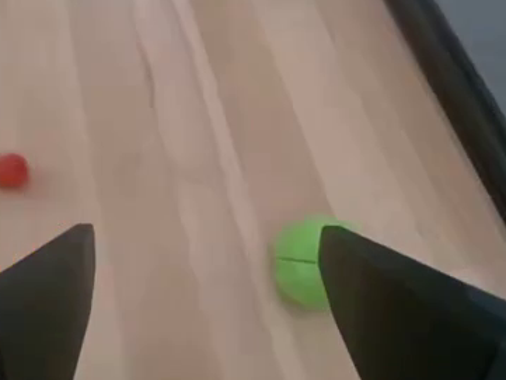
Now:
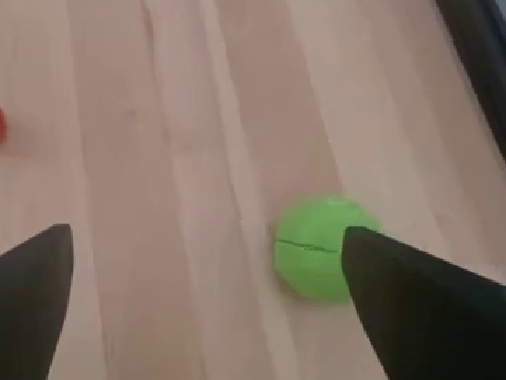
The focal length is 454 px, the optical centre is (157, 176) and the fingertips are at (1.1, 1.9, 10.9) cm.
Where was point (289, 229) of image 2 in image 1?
[285, 247]
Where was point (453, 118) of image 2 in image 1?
[429, 142]
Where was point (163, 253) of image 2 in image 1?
[174, 274]
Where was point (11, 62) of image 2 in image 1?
[30, 117]
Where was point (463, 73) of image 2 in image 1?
[436, 103]
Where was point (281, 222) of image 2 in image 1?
[277, 241]
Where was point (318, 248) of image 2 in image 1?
[310, 262]
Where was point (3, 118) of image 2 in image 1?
[27, 167]
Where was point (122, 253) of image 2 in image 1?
[137, 276]
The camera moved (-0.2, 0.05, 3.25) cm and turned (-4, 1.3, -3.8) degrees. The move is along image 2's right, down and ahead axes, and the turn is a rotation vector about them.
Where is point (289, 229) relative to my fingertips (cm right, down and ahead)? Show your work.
Match in image 1: (285, 247)
Lens distortion: small
Corrected for the turn = (285, 247) rotated by (4, -1.3, 3.8) degrees = (269, 222)
Parallax in x = 269 - 289 = -20 px
Pixels from centre = 269 - 157 = 112 px
Depth = (focal length × move right - pixels from centre × move ahead) / parallax = (454 × (-0.2) - 112 × 3.25) / (-20) = (-90.8 - 364) / (-20) = -454.8 / (-20) = 22.7 cm
Right of the camera = (x - centre x) × depth / focal length = (289 - 157) × 22.7 / 454 = 6.6 cm
Down from the camera = (y - centre y) × depth / focal length = (229 - 176) × 22.7 / 454 = 2.6 cm
Offset = (right, down, depth) - fingertips = (6.6, 2.6, 22.7) - (1.1, 1.9, 10.9) = (5.5, 0.7, 11.8) cm
Between the fingers? no
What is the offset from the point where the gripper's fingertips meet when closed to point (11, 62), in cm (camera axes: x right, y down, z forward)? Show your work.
Match in image 1: (30, 117)
Lens distortion: small
Corrected for the turn = (30, 117) rotated by (4, -1.3, 3.8) degrees = (23, 75)
Parallax in y = 75 - 62 = 13 px
Pixels from centre = 75 - 176 = -101 px
Depth = (focal length × move down - pixels from centre × move ahead) / parallax = (454 × 0.05 - (-101) × 3.25) / 13 = (22.7 - (-328.25)) / 13 = 350.95 / 13 = 27.0 cm
Right of the camera = (x - centre x) × depth / focal length = (11 - 157) × 27.0 / 454 = -8.7 cm
Down from the camera = (y - centre y) × depth / focal length = (62 - 176) × 27.0 / 454 = -6.8 cm
Offset = (right, down, depth) - fingertips = (-8.7, -6.8, 27.0) - (1.1, 1.9, 10.9) = (-9.8, -8.7, 16.1) cm
Between the fingers? no
